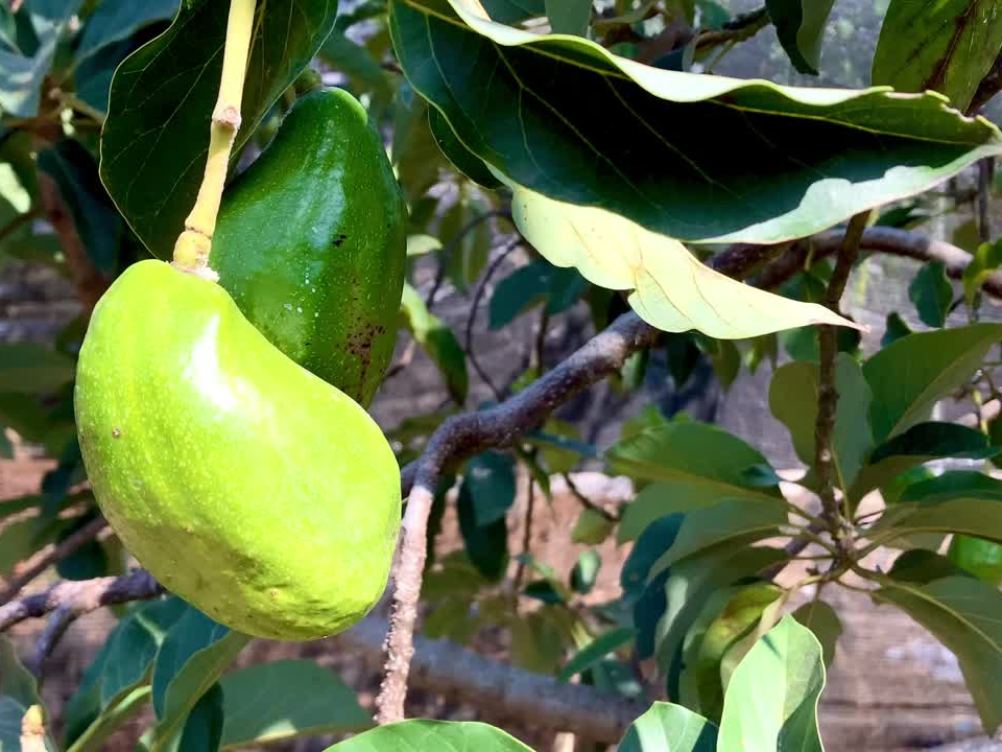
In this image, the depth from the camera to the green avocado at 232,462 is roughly 56.0 cm.
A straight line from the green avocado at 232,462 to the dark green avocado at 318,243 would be 11.9 cm long.
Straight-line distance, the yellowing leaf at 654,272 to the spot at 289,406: 13.9 cm.
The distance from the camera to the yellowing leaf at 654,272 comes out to 57.9 cm.
